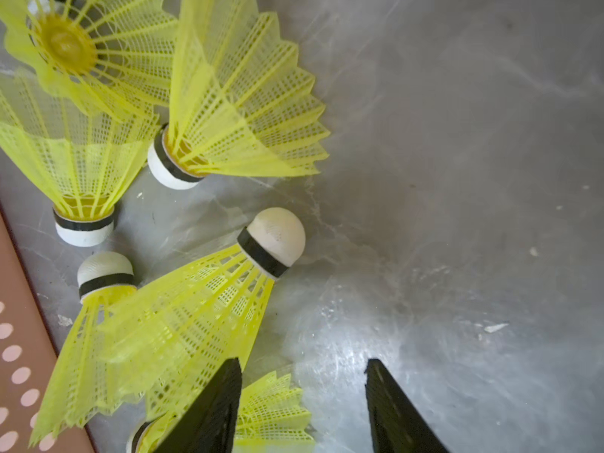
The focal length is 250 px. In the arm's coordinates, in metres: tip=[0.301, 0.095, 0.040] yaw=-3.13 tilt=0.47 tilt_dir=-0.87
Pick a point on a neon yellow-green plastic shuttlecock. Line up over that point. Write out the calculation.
Neon yellow-green plastic shuttlecock: at (187, 323)
Going straight down, the gripper lands at: (320, 329)
Offset right in the picture ≈ -0.045 m
Offset up in the picture ≈ 0.014 m
Picture right, in the arm's axes = (cos(yaw), sin(yaw)) = (cos(-3.13), sin(-3.13)) = (-1.000, -0.012)
Picture up, in the arm's axes = (-sin(yaw), cos(yaw)) = (0.012, -1.000)
Move = offset right × picture right + offset up × picture up = -0.045 × (-1.000, -0.012) + 0.014 × (0.012, -1.000) = (0.045, -0.013) m
Target = tip + move = (0.301, 0.095) + (0.045, -0.013) = (0.346, 0.082) m
Length of the move = √(0.045² + (-0.013)²) = 0.047 m
Lined up before the move (within 0.02 m)? 0.047 ≥ 0.02, so no
